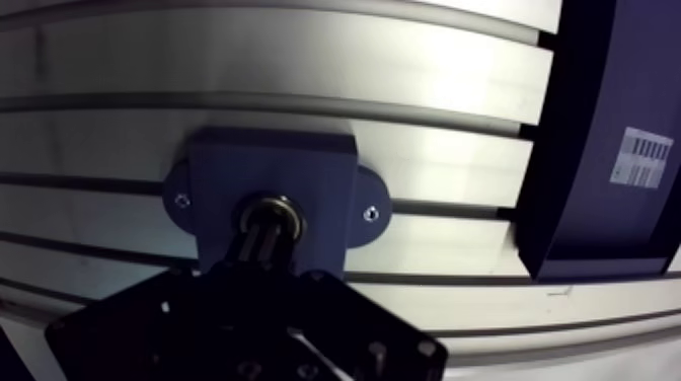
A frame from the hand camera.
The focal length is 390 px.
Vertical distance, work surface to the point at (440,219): 0.0 inches.
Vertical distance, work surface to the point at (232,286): 3.4 inches.
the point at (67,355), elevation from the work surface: 4.7 inches.
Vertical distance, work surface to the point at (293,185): 1.0 inches.
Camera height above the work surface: 7.0 inches.
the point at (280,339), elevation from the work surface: 4.4 inches.
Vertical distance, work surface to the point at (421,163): 0.0 inches.
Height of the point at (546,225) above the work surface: 0.9 inches.
